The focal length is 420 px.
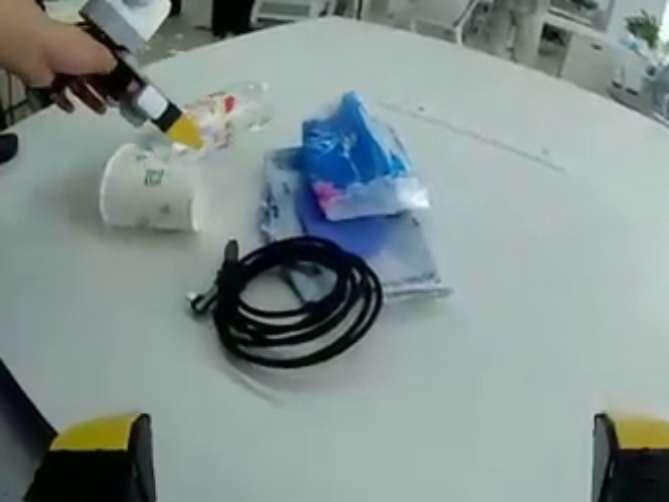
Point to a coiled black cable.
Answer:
[296,304]

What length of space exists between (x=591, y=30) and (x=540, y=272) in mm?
3178

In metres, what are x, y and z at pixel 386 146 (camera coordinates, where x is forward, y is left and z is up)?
(0.356, -0.045, 0.092)

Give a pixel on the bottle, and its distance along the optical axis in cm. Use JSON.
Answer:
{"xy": [227, 111], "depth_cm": 41.7}

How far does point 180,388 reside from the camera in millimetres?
232

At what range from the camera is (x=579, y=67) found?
7.976 ft

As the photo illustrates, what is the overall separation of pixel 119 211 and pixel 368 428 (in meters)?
0.250

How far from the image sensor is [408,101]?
0.612 m

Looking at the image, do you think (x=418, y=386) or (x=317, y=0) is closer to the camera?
(x=418, y=386)

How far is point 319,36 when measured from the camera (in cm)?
90.7

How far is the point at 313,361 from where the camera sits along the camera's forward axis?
0.786 feet

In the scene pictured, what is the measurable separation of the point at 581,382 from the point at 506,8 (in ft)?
8.790

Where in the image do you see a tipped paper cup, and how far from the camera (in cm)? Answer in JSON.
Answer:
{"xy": [144, 189], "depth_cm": 30.1}

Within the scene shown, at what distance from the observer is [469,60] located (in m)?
0.902

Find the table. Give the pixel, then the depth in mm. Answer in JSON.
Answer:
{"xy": [620, 288], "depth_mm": 326}

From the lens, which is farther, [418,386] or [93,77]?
[93,77]

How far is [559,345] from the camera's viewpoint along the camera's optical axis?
274 millimetres

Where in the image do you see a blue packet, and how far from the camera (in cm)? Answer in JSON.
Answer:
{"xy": [355, 160], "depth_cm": 36.4}

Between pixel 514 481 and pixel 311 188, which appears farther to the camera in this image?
pixel 311 188

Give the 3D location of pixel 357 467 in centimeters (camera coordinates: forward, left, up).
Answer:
(20.5, -1.0, -11.8)

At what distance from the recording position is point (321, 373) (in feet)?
0.824

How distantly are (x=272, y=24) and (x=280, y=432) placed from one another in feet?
10.219
